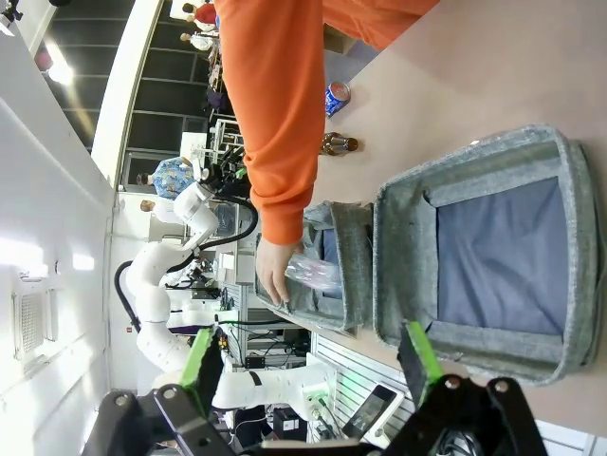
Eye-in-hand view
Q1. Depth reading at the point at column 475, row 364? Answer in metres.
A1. 0.30 meters

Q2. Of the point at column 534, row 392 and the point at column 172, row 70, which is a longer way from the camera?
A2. the point at column 172, row 70

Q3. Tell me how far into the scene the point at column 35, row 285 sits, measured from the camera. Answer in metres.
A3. 2.47 meters

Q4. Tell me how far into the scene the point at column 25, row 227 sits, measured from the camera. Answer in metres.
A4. 2.31 meters

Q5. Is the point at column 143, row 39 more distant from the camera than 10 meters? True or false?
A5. false

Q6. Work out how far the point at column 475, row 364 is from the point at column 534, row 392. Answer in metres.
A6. 0.09 meters

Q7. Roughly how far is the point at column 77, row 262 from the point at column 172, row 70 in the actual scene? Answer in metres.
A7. 3.81 meters

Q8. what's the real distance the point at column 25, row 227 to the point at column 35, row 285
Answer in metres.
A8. 0.56 meters

